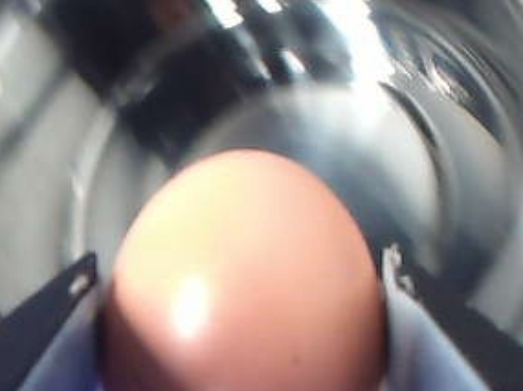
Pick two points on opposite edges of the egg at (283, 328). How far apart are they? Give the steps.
True size ~ 4.1 cm
Edges: (101, 344), (384, 320)
Size in the image = sqrt((384 - 101)**2 + (344 - 320)**2) = 284 px
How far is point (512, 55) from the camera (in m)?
0.286
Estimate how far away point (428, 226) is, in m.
0.340
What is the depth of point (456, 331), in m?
0.103
